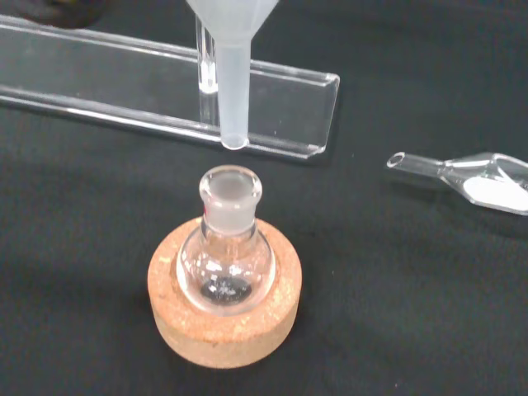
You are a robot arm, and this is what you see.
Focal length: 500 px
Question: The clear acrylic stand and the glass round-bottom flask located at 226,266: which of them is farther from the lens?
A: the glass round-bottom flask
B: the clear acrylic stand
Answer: B

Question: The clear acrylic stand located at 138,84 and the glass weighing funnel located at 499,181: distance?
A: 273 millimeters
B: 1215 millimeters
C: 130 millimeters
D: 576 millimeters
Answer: A

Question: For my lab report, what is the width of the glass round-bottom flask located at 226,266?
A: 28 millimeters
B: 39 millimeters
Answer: B

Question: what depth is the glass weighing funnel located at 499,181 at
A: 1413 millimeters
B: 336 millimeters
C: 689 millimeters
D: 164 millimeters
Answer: B

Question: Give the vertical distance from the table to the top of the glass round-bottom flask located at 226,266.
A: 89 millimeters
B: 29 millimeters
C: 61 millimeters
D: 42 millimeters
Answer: A

